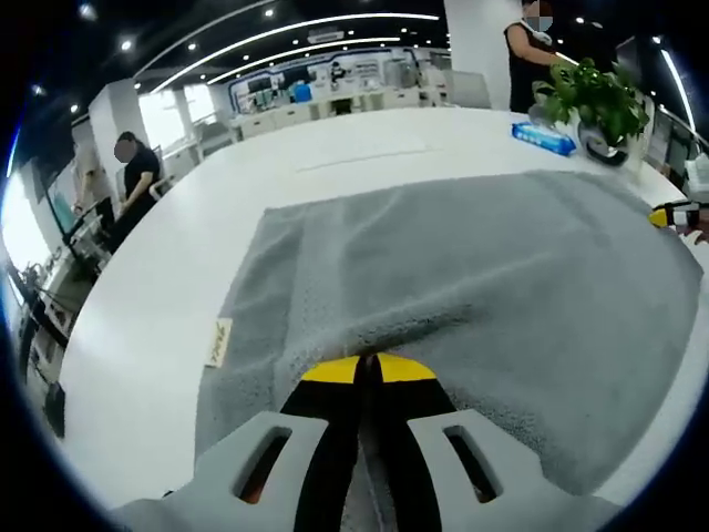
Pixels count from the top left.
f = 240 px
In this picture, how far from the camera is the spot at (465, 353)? 0.113 meters
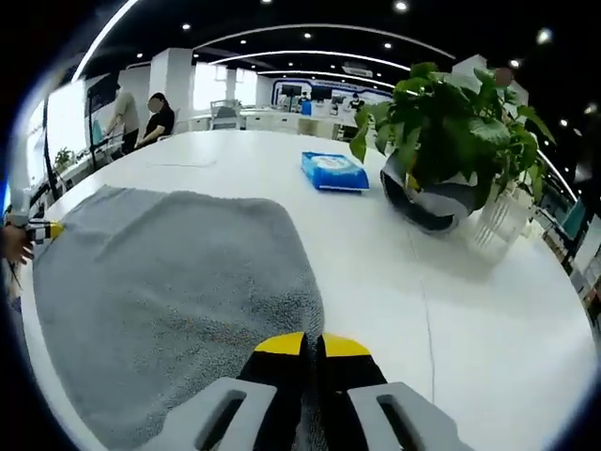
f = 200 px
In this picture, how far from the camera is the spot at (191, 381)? 0.084 meters
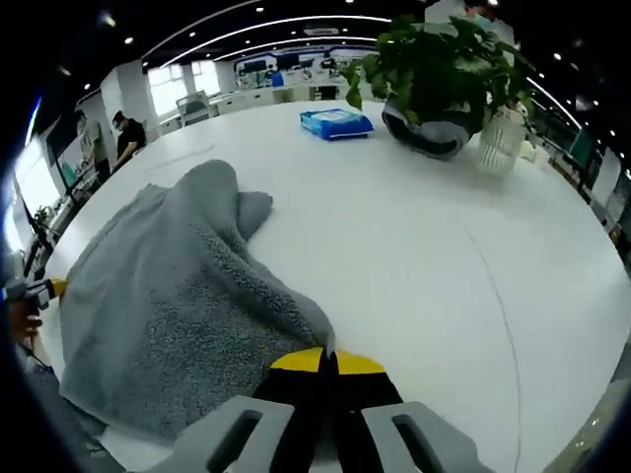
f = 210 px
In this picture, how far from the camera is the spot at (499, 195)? 0.247 meters
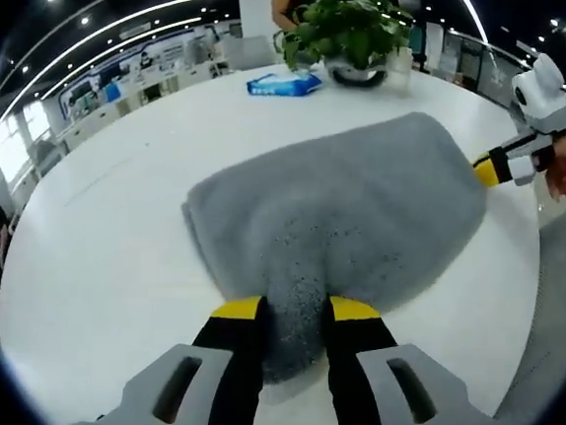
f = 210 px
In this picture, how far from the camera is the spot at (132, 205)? 0.215 meters
